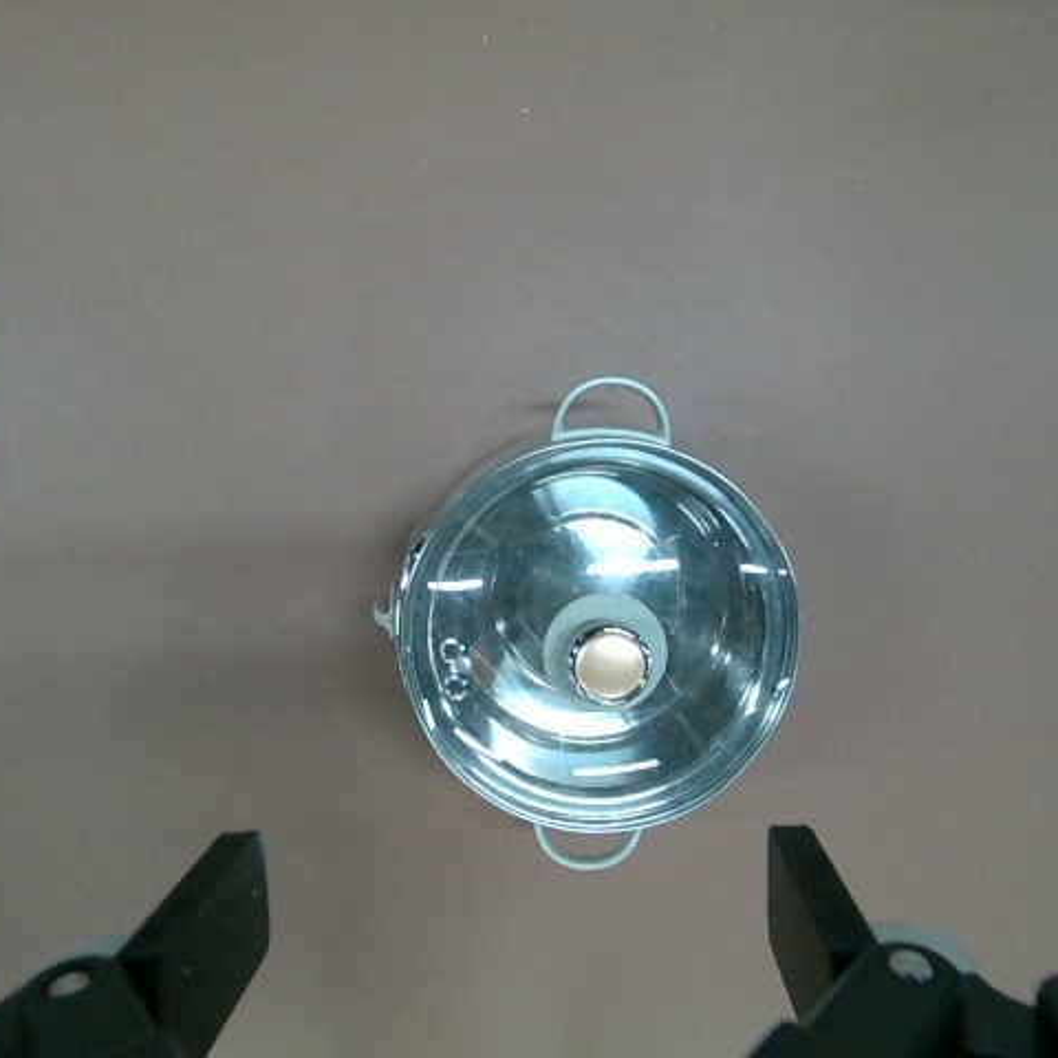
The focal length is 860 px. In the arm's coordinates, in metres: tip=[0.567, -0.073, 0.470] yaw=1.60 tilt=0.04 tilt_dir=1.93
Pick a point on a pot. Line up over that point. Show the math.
Pot: pixel (591, 618)
Where the gripper would land: (531, 552)
Gap right in the image ≈ 0.033 m
Gap up in the image ≈ -0.019 m
Image right, in the arm's axes = (cos(yaw), sin(yaw)) = (cos(1.60), sin(1.60)) = (-0.029, 1.000)
Image up, in the arm's axes = (-sin(yaw), cos(yaw)) = (-1.000, -0.029)
Move = gap right × image right + gap up × image up = 0.033 × (-0.029, 1.000) + (-0.019) × (-1.000, -0.029) = (0.018, 0.034) m
Target = tip + move = (0.567, -0.073) + (0.018, 0.034) = (0.585, -0.039) m
Distance to move = √(0.018² + 0.034²) = 0.038 m
Lined up before the move (within 0.02 m)? 0.038 ≥ 0.02, so no
